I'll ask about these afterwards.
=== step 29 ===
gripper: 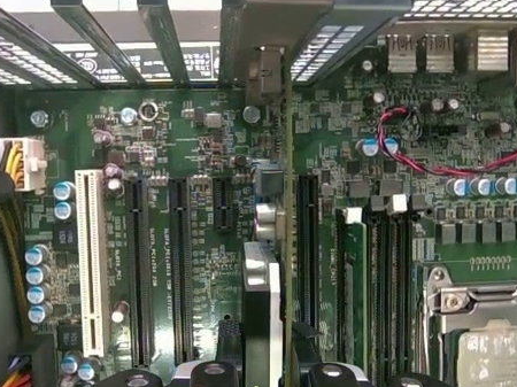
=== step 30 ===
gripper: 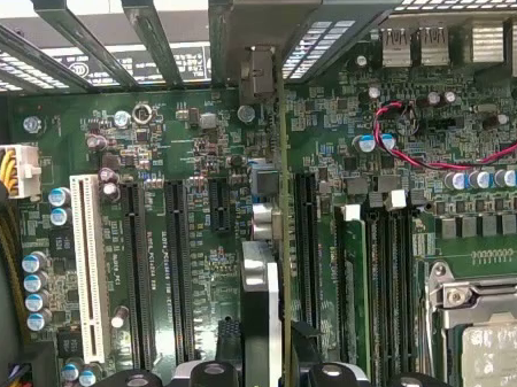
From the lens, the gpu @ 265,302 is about 4.9 inches away.
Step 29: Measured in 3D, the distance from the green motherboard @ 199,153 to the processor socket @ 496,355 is 7.1 inches.
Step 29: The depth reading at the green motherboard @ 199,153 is 8.6 inches.
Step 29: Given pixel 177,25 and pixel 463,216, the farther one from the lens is pixel 463,216.
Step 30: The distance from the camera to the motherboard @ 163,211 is 8.4 inches.
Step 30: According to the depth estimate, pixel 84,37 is 5.0 inches from the camera.
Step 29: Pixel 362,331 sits 8.8 inches from the camera.
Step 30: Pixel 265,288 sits 4.9 inches from the camera.
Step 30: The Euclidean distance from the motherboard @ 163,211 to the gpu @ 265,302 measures 4.1 inches.
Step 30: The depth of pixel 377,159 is 8.7 inches.
